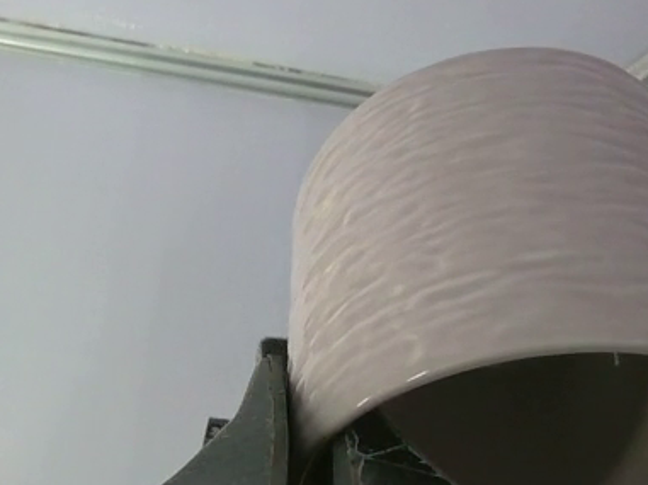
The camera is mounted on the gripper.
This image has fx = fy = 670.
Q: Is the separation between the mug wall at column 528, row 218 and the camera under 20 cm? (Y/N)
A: Y.
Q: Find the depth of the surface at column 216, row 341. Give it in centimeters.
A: About 90.3 cm from the camera.
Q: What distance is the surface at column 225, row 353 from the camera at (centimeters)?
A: Around 90.0 cm.
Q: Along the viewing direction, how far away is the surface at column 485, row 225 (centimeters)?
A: It's about 10.5 cm away.
